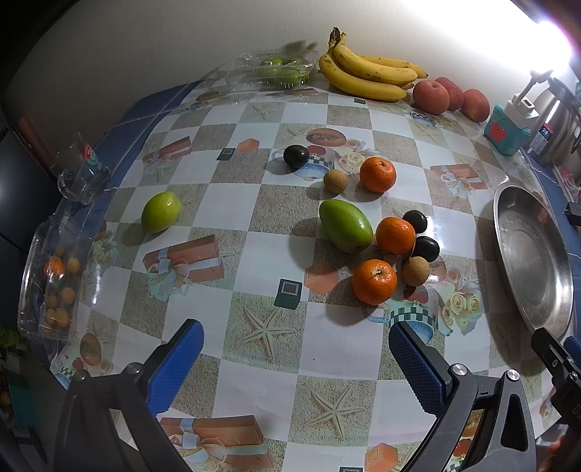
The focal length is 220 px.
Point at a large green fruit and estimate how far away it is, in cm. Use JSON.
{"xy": [345, 225], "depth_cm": 17.8}
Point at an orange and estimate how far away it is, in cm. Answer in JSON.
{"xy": [374, 281], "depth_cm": 16.0}
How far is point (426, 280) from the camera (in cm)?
17.2
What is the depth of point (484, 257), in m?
0.190
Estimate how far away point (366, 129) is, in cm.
27.1
